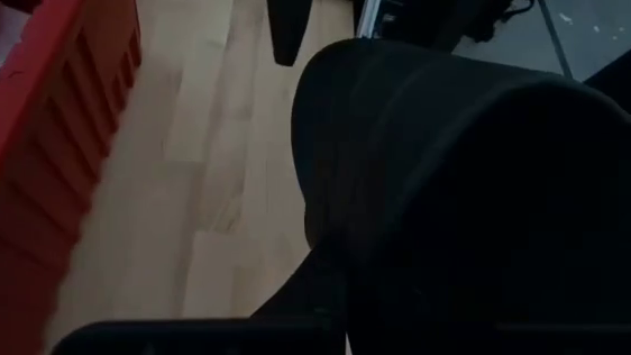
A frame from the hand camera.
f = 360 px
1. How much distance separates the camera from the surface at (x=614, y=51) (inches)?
107.0 inches.
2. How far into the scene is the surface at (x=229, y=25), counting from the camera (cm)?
53.5 centimetres.
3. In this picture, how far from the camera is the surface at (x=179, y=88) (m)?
0.463 metres.
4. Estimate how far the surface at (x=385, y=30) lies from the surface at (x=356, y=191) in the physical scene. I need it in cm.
63.5 centimetres.
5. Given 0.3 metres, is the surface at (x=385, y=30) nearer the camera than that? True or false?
False.
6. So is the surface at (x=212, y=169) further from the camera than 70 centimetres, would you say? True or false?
False.
